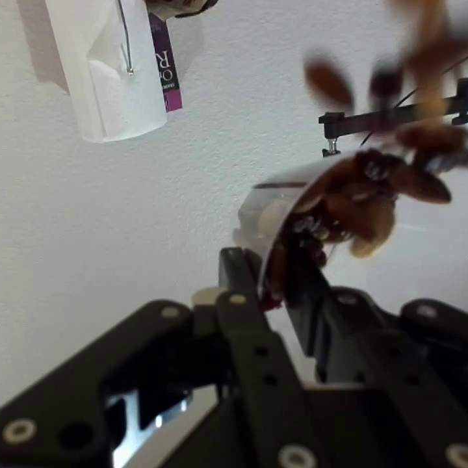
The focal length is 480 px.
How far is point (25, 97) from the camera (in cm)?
92.3
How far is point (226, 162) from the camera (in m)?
1.008
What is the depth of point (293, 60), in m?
0.957
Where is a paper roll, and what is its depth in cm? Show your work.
Position in the image: (116, 96)
Edges: (64, 73), (154, 55)
Size in the image = √((154 - 64)² + (73 - 55)²) = 92 px
Actual size ≈ 13.7 cm
Distance = focal length · actual size / size in the image = 480 · 13.7 / 92 = 71.5 cm
